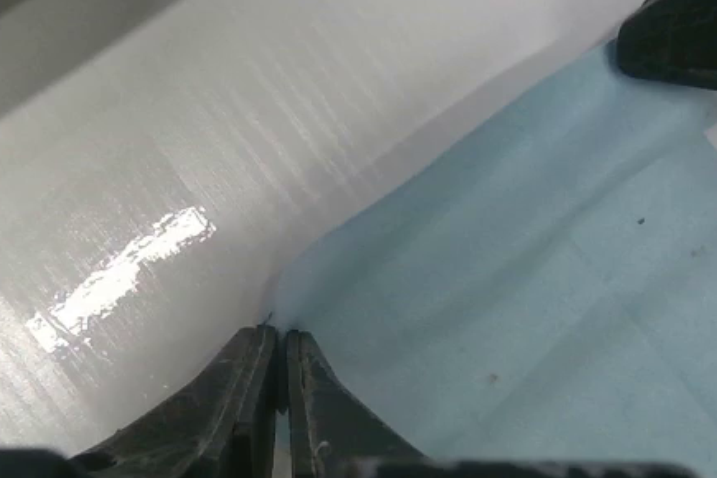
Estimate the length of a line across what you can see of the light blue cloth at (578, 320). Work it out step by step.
Real size ≈ 10.4 cm
Edge pixels: (454, 147), (681, 463)
Size in the image = √((681 - 454)² + (463 - 147)²) = 389 px
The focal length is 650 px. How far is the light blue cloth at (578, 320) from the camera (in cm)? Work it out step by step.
Distance from the camera = focal length · real size / size in the image = 650 · 10.4 / 389 = 17.4 cm
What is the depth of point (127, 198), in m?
0.150
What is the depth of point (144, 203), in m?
0.150
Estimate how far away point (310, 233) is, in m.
0.156
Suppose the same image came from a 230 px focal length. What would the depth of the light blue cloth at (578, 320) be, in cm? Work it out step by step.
Distance from the camera = focal length · real size / size in the image = 230 · 10.4 / 389 = 6.1 cm
